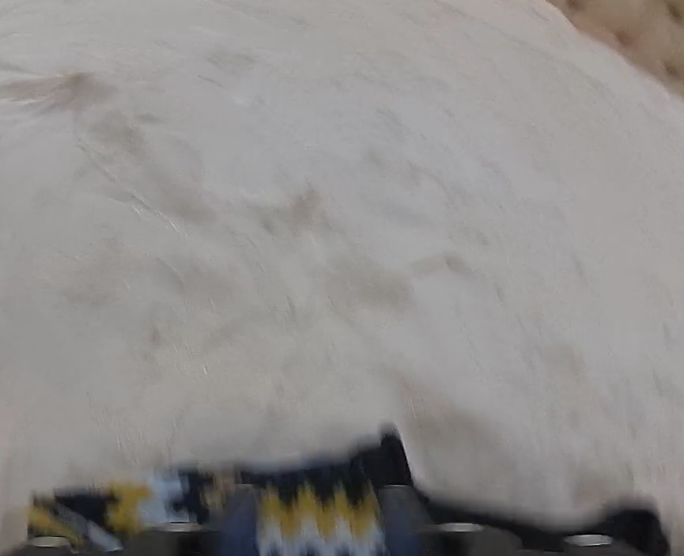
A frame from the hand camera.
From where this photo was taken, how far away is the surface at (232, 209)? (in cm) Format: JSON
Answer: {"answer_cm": 34.9}
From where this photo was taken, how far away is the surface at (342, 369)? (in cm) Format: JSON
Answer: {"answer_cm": 29.5}
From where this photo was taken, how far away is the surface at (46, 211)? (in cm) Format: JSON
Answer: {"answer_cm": 28.7}
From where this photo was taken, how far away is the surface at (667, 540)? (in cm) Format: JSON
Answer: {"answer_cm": 29.6}
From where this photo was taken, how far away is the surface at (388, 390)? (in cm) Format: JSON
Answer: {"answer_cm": 29.8}
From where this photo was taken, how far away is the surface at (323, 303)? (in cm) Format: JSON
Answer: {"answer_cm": 32.5}
